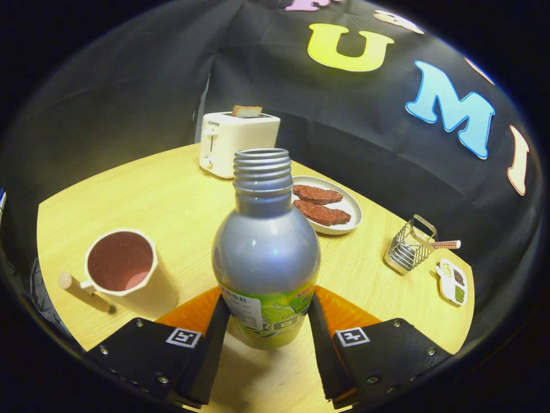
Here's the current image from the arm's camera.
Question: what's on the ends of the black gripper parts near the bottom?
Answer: each one has a small black and white square marker on it.

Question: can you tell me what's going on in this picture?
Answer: a gripper is around a silvery bottle at a light wooden table that also has a toaster, a plate of food, a pot with a handle and a small wire basket, with colorful letters on a dark backdrop behind it.

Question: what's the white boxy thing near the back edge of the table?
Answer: a toaster

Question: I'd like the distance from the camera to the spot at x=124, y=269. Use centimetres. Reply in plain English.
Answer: The photo places the spot at x=124, y=269 at a depth of 15.7 cm.

